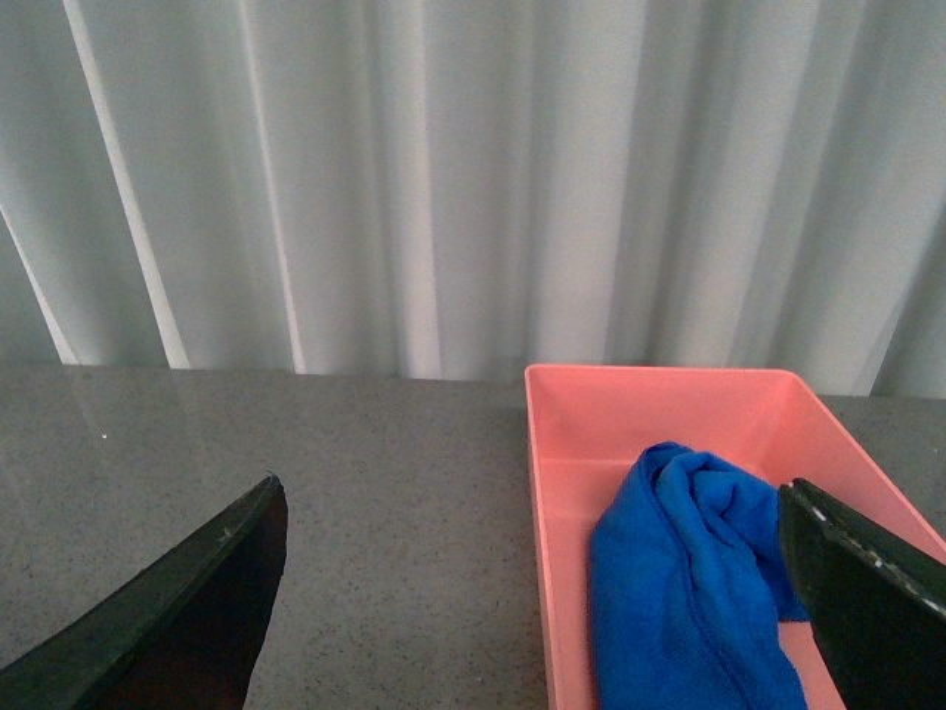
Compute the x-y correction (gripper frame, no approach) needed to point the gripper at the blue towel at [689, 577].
12.7 cm to the right / 23.1 cm down
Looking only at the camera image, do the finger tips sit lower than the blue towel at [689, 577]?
no
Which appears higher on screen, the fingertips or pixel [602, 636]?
the fingertips
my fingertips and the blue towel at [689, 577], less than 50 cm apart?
yes
